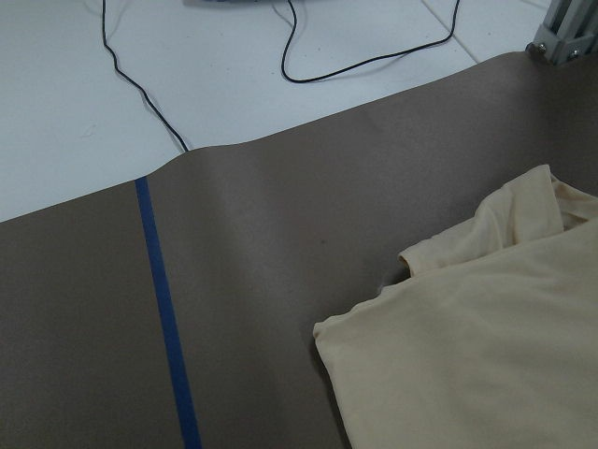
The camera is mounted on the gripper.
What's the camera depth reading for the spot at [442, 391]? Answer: 0.252 metres.
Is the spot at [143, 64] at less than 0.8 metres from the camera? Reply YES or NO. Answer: YES.
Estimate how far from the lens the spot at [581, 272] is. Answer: 0.282 metres.
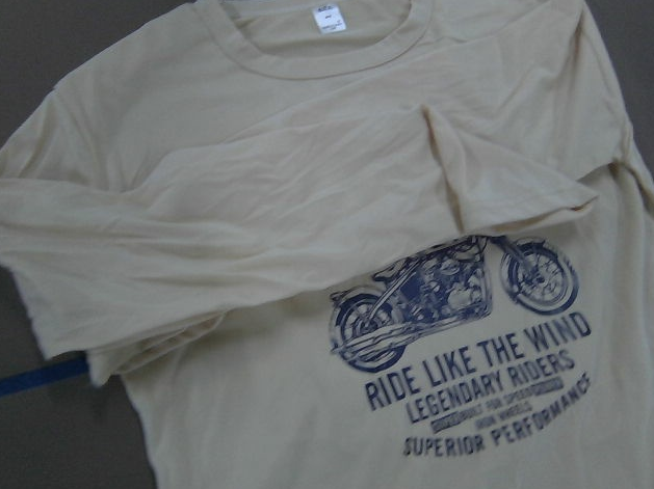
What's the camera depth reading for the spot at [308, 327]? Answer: 0.302 metres.
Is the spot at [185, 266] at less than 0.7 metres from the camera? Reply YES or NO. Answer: YES.
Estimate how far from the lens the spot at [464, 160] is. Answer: 0.349 metres.
